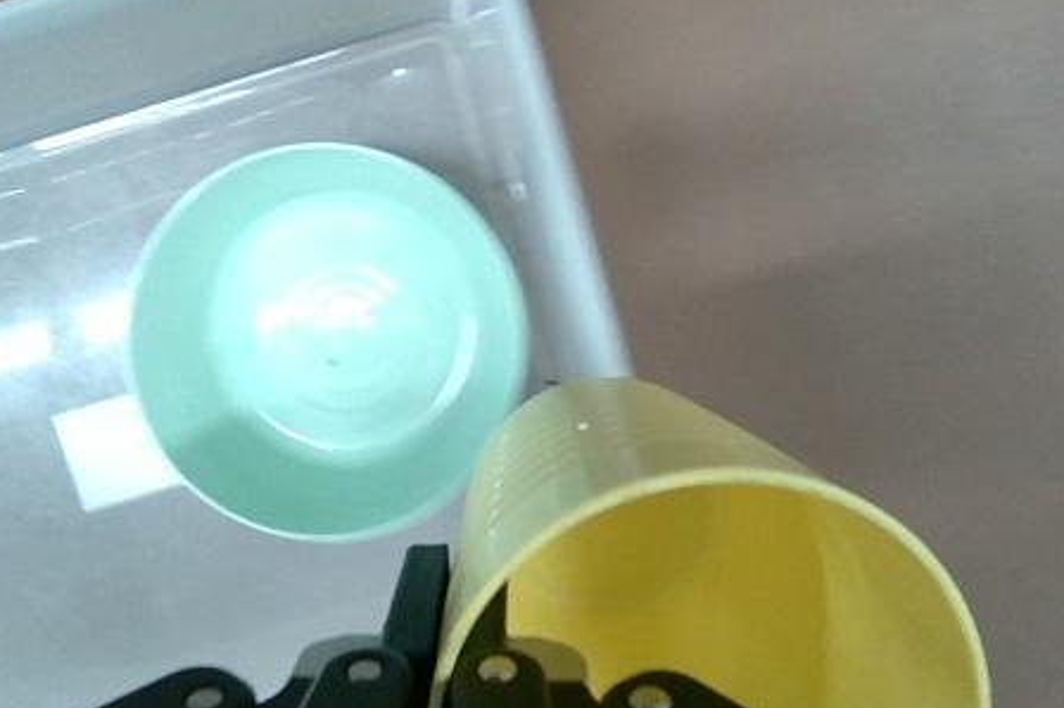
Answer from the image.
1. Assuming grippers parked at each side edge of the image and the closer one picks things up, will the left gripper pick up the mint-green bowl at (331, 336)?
Yes.
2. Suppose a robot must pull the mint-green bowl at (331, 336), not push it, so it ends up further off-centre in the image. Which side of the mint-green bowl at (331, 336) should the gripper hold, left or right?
Left.
